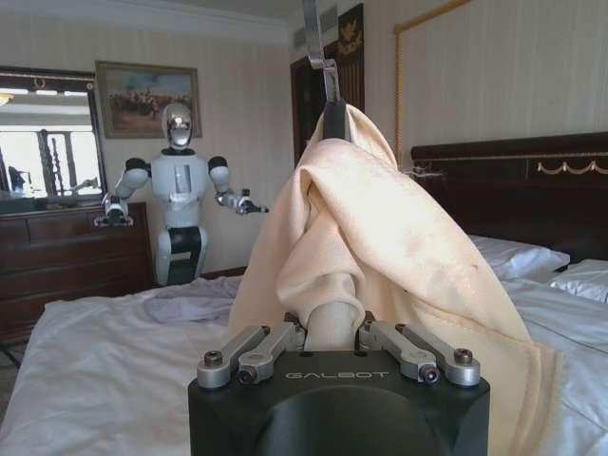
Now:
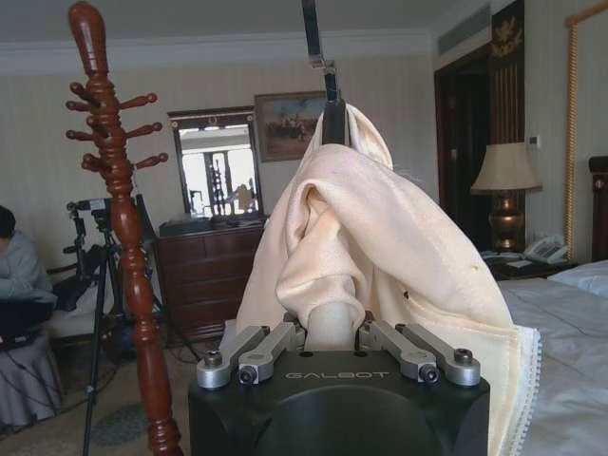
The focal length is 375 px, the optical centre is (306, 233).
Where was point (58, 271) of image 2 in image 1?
out of view
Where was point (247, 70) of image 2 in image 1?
[86, 31]
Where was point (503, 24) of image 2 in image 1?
[347, 25]
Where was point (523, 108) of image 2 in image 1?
[364, 103]
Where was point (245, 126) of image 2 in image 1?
[84, 95]
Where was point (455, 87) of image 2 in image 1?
[309, 81]
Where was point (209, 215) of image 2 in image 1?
[37, 195]
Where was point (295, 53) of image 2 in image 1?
[146, 22]
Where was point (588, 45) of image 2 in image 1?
[409, 51]
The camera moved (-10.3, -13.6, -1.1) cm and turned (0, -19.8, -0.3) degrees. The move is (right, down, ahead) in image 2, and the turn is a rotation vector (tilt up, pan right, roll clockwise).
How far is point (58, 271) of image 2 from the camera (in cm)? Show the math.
Same point in image 1: out of view, so can't triangulate
Estimated depth ≈ 326.1 cm
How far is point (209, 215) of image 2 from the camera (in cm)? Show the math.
Same point in image 1: (37, 195)
Lens distortion: small
Without the rotation = (37, 195) rotated by (0, 19.8, 0.3) degrees = (200, 200)
Shift in y = 200 - 215 = -15 px
Pixels from centre = 200 - 233 = -33 px
Depth = (focal length × move down - pixels from centre × move ahead) / shift = (375 × (-13.6) - (-33) × (-1.1)) / (-15) = (-5100 - 36.3) / (-15) = -5136.3 / (-15) = 342.4 cm
